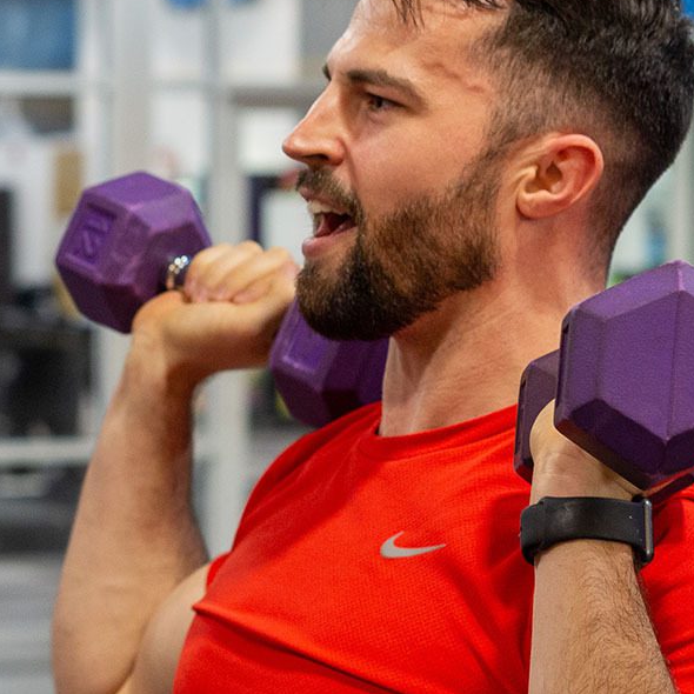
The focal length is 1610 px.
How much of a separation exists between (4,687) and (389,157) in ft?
17.3

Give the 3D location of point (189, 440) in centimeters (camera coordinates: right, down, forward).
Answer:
(-17, 10, 177)

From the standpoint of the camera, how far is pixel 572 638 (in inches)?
40.8

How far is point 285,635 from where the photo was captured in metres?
1.31

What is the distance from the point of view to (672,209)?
6800 mm

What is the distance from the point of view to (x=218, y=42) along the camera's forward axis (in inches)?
246

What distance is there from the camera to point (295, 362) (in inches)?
64.3

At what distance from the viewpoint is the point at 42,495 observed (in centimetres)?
734

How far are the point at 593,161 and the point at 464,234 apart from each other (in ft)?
0.40

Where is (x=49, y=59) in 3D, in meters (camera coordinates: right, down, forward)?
(-1.27, -1.23, 6.92)

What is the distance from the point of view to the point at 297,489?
1526mm

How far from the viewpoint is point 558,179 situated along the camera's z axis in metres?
1.35

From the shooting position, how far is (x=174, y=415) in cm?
173

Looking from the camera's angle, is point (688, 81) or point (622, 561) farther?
point (688, 81)

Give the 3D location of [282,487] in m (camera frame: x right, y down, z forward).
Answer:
(-0.06, 0.14, 1.57)

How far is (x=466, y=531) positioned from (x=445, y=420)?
17cm

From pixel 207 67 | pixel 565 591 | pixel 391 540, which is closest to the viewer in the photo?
pixel 565 591

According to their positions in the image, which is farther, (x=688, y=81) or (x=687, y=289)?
(x=688, y=81)

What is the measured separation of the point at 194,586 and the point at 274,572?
0.29 metres

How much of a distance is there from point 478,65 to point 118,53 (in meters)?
5.02

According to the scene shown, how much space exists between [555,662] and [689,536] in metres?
0.17

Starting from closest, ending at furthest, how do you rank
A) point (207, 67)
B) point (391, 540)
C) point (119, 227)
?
point (391, 540)
point (119, 227)
point (207, 67)

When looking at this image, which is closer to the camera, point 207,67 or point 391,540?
point 391,540
